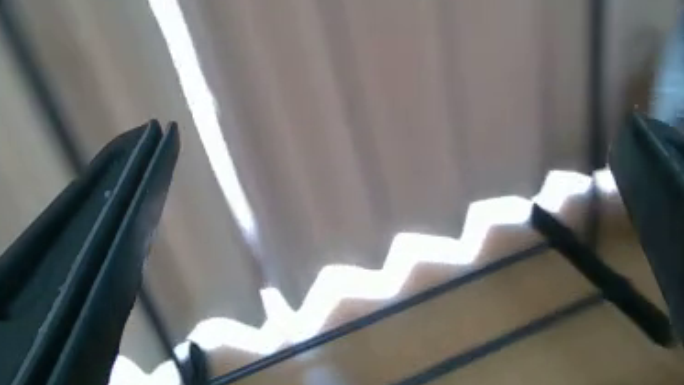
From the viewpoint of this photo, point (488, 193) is 123.6 cm away.
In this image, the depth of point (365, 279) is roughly 119.7 cm.
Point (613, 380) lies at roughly 93.9 cm from the camera.
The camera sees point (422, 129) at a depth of 107.2 cm.
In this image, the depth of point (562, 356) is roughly 98.7 cm.
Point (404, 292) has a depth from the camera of 116.7 cm.
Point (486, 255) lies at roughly 119.8 cm from the camera.
